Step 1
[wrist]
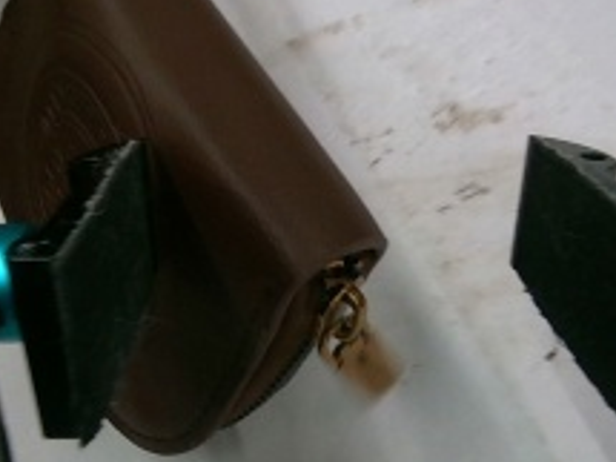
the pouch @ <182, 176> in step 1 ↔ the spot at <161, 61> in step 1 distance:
2.0 cm.
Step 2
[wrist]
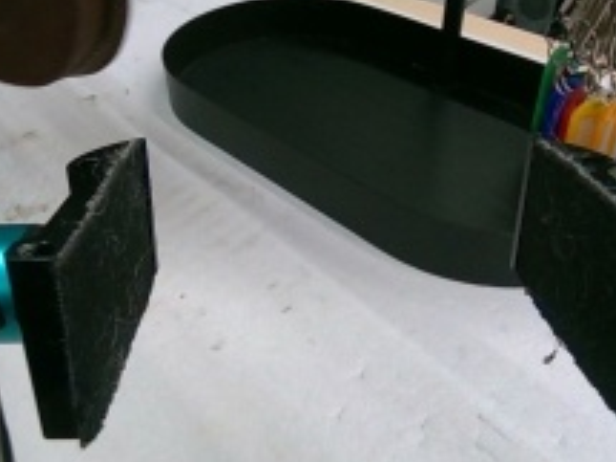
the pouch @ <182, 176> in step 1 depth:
10.1 cm.
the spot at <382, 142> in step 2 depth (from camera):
34.6 cm.
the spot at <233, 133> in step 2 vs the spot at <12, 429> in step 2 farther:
The spot at <233, 133> in step 2.
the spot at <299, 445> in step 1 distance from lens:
14.2 cm.
